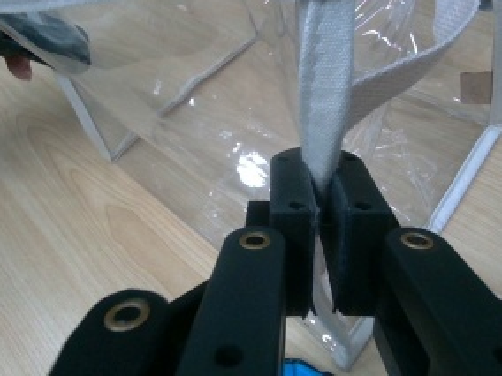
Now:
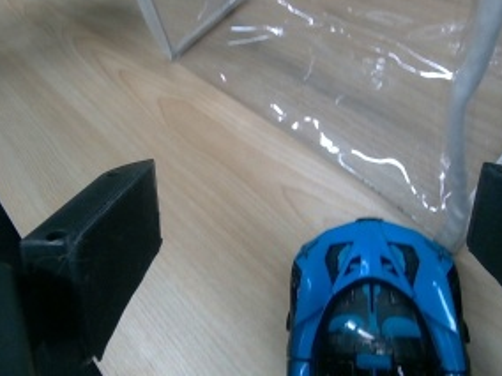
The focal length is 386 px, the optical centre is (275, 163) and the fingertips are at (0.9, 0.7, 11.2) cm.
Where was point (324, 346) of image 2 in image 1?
out of view
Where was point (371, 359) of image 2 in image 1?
out of view
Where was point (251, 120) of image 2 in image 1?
[187, 234]
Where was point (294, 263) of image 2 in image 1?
out of view
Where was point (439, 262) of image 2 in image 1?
out of view
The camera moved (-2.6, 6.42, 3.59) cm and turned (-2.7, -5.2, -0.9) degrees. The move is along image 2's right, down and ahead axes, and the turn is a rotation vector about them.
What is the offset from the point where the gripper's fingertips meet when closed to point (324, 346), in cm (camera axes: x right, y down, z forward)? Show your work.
Match in image 1: out of view, so can't triangulate
Estimated depth ≈ 14.3 cm
Right of the camera = (x - centre x) · depth / focal length = (324 - 275) · 14.3 / 386 = 1.8 cm
Down from the camera = (y - centre y) · depth / focal length = (346 - 163) · 14.3 / 386 = 6.8 cm
Offset = (right, down, depth) - fingertips = (1.8, 6.8, 14.3) - (0.9, 0.7, 11.2) = (0.9, 6.1, 3.1) cm
Is that point where the fingertips would close? no
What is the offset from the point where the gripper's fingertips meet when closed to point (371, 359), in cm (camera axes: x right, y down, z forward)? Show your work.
Match in image 1: out of view, so can't triangulate
Estimated depth ≈ 13.3 cm
Right of the camera = (x - centre x) · depth / focal length = (371 - 275) · 13.3 / 386 = 3.3 cm
Down from the camera = (y - centre y) · depth / focal length = (359 - 163) · 13.3 / 386 = 6.8 cm
Offset = (right, down, depth) - fingertips = (3.3, 6.8, 13.3) - (0.9, 0.7, 11.2) = (2.4, 6.1, 2.1) cm
Is that point where the fingertips would close? no
